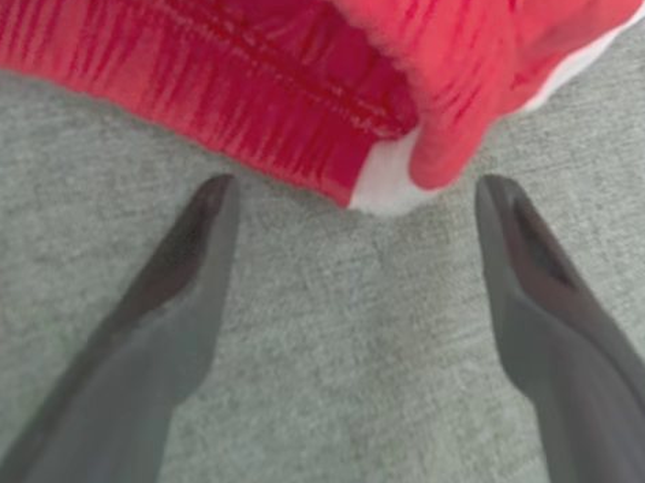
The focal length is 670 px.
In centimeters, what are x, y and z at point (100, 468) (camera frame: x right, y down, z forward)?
(-2.1, 2.1, 6.7)

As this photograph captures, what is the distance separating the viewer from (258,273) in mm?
98

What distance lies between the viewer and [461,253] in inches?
4.36

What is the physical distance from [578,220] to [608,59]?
0.035m

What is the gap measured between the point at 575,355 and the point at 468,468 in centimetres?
4.3

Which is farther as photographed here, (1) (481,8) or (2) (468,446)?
(2) (468,446)

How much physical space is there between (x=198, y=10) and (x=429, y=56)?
3.2 centimetres

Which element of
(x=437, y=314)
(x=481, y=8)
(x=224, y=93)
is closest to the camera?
(x=481, y=8)

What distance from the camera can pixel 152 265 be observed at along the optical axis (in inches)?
3.38

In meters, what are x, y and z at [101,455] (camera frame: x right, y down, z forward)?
(-0.021, 0.020, 0.068)

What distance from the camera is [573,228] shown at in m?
0.120

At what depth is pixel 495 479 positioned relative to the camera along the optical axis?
11.1cm

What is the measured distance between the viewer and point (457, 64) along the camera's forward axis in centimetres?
6.4

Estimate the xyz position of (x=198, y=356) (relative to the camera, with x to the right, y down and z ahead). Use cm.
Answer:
(-1.5, 1.3, 8.4)

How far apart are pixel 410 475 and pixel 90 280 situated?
0.054 meters

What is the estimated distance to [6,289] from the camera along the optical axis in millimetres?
86

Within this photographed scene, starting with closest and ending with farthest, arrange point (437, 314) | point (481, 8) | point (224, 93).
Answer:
1. point (481, 8)
2. point (224, 93)
3. point (437, 314)

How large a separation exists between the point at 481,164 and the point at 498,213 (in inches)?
0.96

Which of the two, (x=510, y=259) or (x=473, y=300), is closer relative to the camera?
(x=510, y=259)

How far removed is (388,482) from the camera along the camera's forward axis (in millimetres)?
104

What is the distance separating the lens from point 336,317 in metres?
0.102

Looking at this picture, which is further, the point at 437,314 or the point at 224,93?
the point at 437,314

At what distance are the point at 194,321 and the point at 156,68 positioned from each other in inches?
1.21
